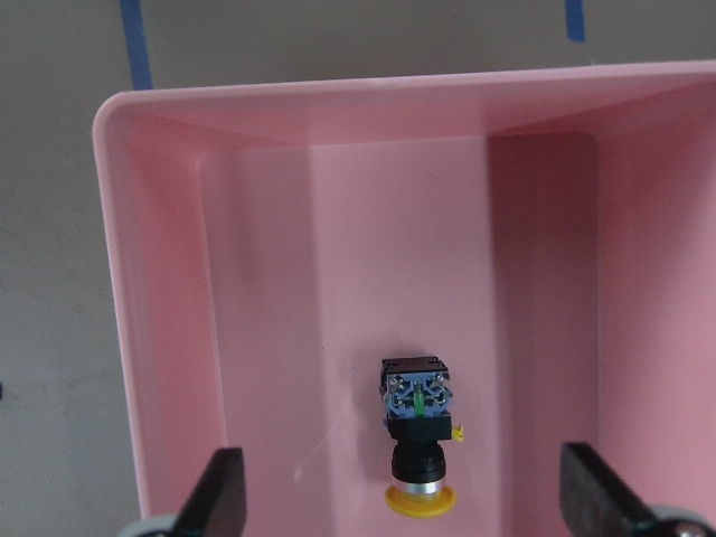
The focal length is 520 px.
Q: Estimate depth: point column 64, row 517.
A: Roughly 29.4 cm.
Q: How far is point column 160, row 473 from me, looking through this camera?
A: I'd say 20.4 cm.
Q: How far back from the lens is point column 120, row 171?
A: It's 18.5 cm away.
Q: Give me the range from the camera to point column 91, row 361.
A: It's about 28.5 cm away.
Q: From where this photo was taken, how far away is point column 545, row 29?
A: 27.6 cm or so.
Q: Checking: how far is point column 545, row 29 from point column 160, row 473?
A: Around 28.2 cm, point to point.
